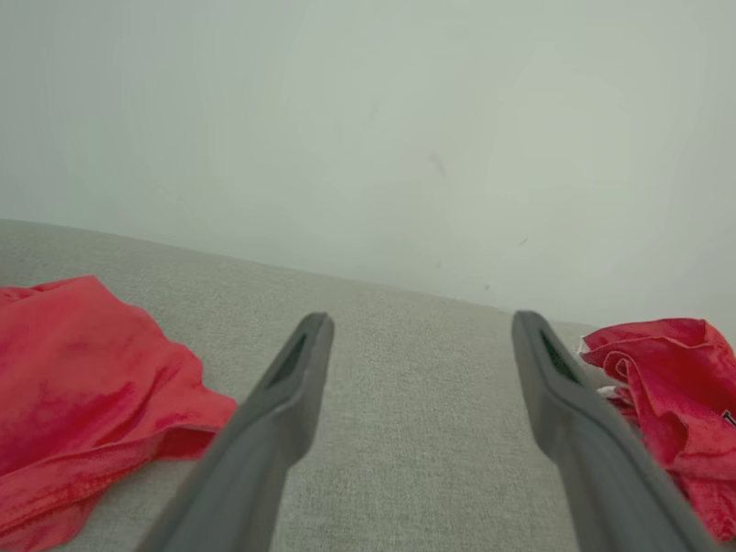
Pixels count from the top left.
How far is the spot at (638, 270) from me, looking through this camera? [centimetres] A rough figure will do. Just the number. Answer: 70
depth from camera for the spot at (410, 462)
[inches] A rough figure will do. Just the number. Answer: 9
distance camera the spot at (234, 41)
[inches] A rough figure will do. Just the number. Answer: 22
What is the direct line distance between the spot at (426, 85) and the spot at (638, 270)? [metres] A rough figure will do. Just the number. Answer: 0.46
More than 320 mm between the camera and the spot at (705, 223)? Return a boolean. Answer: True
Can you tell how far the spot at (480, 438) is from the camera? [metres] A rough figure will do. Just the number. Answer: 0.25
